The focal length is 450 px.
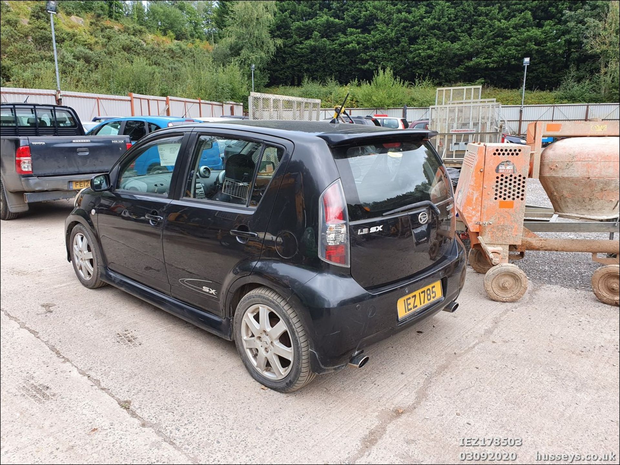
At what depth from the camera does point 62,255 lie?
19.2 ft

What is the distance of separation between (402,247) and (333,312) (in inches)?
26.9

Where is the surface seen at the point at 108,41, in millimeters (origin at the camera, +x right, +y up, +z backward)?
(-21767, 20602, -48312)

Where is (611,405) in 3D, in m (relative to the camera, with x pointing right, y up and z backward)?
(1.77, -1.02, -2.63)

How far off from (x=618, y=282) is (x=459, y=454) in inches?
113

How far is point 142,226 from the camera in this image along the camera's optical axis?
12.2 feet

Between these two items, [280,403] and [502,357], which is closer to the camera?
[280,403]

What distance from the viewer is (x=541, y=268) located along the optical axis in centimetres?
543

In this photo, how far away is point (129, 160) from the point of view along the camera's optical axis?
161 inches

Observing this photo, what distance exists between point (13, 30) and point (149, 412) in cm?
4272

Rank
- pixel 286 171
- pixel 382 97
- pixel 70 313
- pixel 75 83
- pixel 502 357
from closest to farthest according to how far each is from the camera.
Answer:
pixel 286 171 < pixel 502 357 < pixel 70 313 < pixel 75 83 < pixel 382 97

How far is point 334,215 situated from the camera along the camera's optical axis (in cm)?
262

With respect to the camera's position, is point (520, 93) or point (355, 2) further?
point (355, 2)

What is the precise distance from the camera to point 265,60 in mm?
50688

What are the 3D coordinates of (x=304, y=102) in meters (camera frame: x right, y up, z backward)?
(-0.20, 5.31, -18.23)

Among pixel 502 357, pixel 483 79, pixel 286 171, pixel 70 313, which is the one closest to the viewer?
pixel 286 171

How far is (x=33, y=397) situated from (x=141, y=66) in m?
33.9

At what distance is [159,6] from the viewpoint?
2790 inches

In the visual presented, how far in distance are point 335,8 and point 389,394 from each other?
57.3 meters

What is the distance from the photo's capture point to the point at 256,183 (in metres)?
2.96

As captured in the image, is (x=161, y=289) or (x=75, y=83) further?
(x=75, y=83)

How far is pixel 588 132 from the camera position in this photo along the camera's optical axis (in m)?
3.88

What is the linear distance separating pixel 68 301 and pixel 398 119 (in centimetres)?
1704
